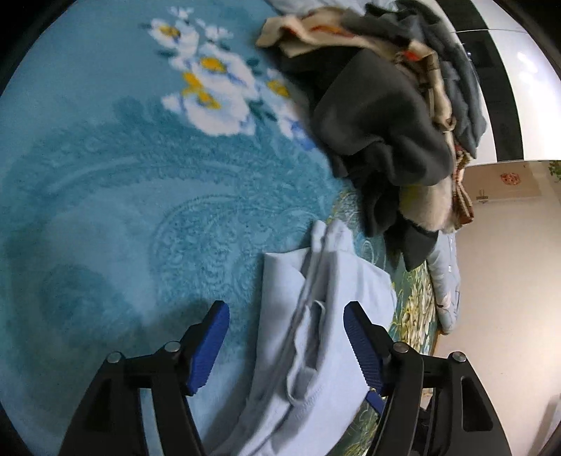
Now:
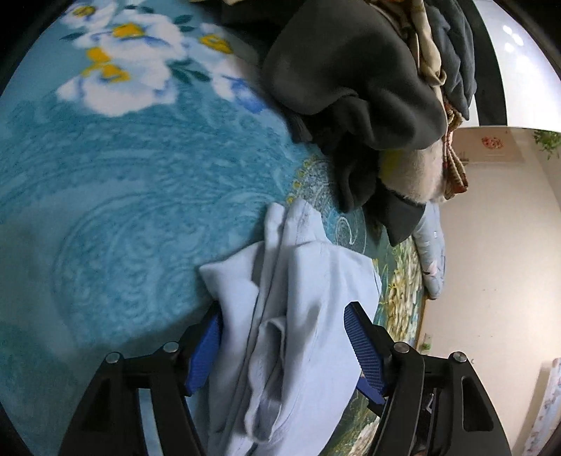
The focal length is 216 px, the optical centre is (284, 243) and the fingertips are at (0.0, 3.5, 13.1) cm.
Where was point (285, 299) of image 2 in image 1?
[325, 288]
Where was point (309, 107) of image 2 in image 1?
[347, 149]
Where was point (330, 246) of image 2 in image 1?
[357, 258]
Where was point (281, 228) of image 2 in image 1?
[323, 239]
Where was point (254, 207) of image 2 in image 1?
[305, 221]
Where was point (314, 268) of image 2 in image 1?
[346, 269]
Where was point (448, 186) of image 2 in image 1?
[458, 217]
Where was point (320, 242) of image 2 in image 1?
[350, 253]
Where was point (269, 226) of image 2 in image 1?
[315, 237]
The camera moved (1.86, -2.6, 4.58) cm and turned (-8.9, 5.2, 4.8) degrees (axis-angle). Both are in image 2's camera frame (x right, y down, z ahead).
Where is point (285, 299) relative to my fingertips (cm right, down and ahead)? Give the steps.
Same point in image 1: (325, 288)
Lens distortion: small
Without the rotation = (325, 288) rotated by (8.9, -5.2, -4.8) degrees = (307, 251)
Disparity in y = 251 - 299 = -48 px
Pixels from centre = 251 - 243 = 8 px
Depth = (focal length * move down - pixels from centre * move ahead) / disparity = (216 * (-2.6) - 8 * 4.58) / (-48) = (-561.6 - 36.64) / (-48) = -598.24 / (-48) = 12.5 cm
Right of the camera = (x - centre x) * depth / focal length = (285 - 284) * 12.5 / 216 = 0.1 cm
Down from the camera = (y - centre y) * depth / focal length = (299 - 243) * 12.5 / 216 = 3.2 cm
Offset = (right, down, depth) - fingertips = (0.1, 3.2, 12.5) - (0.0, 3.5, 13.1) = (0.1, -0.3, -0.6) cm
Would closing now pinch that exact spot? yes
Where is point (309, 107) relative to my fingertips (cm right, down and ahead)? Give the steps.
Same point in image 1: (347, 149)
Lens distortion: too large to triangulate
Depth ≈ 14.4 cm
Right of the camera ≈ 2.0 cm
Down from the camera ≈ -10.6 cm
Offset = (right, down, depth) - fingertips = (2.0, -10.6, 14.4) - (0.0, 3.5, 13.1) = (2.0, -14.1, 1.3) cm
Would closing now pinch that exact spot? no
